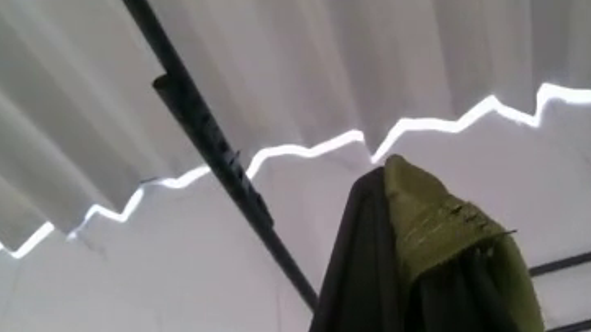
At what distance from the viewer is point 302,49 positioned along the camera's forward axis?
132.2 cm

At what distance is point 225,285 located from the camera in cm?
134.3

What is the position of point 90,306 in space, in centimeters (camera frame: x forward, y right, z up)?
(144.5, -54.3, -38.1)

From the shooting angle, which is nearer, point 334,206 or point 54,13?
point 54,13

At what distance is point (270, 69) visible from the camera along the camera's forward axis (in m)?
1.348

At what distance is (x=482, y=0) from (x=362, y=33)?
0.297 meters

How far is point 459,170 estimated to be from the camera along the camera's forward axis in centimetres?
134.0

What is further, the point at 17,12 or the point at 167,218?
the point at 167,218

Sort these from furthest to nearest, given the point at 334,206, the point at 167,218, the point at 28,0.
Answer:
1. the point at 167,218
2. the point at 334,206
3. the point at 28,0

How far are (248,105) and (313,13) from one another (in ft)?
1.018

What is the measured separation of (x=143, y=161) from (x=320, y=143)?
498 mm

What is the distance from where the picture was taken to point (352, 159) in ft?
4.912

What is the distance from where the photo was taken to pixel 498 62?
1356 millimetres

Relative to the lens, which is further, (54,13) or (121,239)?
(121,239)

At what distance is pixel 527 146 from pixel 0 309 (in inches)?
60.24

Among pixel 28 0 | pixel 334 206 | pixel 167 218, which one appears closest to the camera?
pixel 28 0

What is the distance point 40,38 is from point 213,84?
0.389 meters

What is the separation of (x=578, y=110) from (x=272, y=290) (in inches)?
36.76

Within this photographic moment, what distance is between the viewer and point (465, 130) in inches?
56.42

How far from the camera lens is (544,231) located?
1.135 metres

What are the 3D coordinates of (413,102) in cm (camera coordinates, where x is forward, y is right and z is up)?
(145.2, 33.3, 17.6)

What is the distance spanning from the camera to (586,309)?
980 millimetres

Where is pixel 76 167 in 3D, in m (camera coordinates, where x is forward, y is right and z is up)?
(1.478, -0.582, -0.008)
